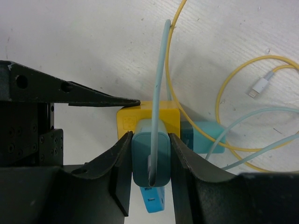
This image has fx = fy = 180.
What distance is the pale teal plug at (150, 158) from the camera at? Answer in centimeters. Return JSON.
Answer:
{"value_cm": 12.7}
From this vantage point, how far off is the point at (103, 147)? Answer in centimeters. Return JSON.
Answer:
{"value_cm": 29.7}
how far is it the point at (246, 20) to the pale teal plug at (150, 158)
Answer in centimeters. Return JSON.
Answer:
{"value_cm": 16.5}
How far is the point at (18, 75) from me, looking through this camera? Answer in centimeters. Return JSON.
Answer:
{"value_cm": 10.2}
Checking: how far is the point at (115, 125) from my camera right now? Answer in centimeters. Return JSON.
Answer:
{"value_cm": 27.7}
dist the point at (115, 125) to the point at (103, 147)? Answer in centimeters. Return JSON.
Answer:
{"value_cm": 4.9}
